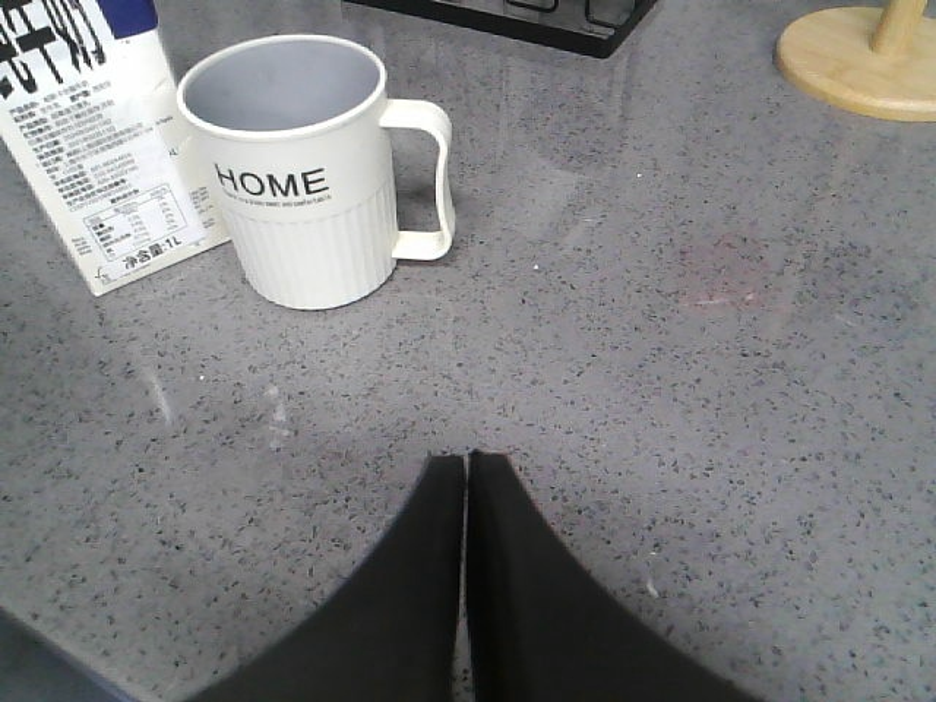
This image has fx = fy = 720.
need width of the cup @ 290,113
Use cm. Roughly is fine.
Approximately 10 cm
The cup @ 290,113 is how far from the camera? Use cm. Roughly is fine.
Approximately 34 cm
